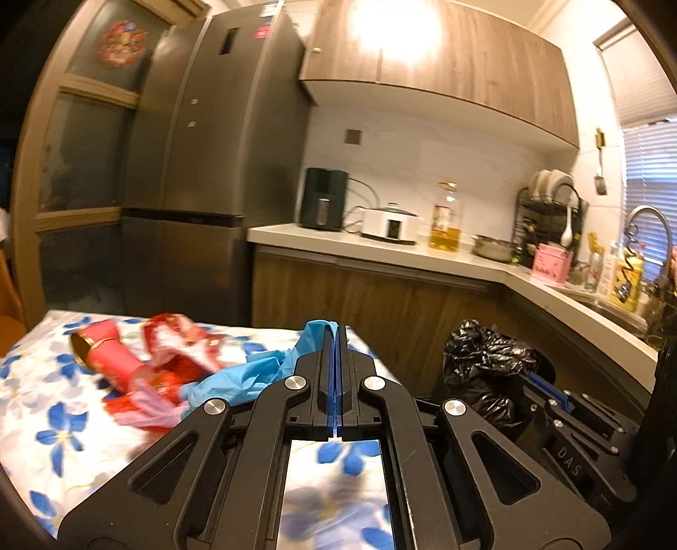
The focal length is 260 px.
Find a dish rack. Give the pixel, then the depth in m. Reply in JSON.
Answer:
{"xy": [546, 211], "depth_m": 1.076}

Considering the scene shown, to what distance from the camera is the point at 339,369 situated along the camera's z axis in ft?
0.307

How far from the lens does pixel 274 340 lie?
1.632ft

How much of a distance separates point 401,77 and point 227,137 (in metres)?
0.805

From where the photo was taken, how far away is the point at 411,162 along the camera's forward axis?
1.310 meters

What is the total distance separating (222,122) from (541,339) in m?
1.233

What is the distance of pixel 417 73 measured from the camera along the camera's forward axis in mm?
886

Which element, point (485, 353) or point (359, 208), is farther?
point (359, 208)

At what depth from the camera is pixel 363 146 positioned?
1334mm

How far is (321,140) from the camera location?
1.359m

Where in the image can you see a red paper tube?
(105,347)

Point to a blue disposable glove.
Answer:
[249,372]

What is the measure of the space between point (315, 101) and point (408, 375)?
1485mm

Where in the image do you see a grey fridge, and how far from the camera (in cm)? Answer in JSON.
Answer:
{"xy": [203, 169], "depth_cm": 78.3}

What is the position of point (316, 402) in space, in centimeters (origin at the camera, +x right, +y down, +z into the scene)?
(-0.6, 4.3, 7.5)

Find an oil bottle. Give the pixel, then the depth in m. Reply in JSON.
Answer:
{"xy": [444, 220], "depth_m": 1.138}

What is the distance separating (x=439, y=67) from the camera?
2.814 feet

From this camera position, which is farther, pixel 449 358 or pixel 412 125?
pixel 412 125

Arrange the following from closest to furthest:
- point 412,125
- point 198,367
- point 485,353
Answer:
point 485,353, point 198,367, point 412,125

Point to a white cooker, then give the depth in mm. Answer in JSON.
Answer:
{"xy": [391, 224], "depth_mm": 1085}

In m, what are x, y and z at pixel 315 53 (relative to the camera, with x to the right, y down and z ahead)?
(-0.099, -1.053, 0.930)

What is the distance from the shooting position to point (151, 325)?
0.262 meters

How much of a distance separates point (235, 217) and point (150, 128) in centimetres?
64.4
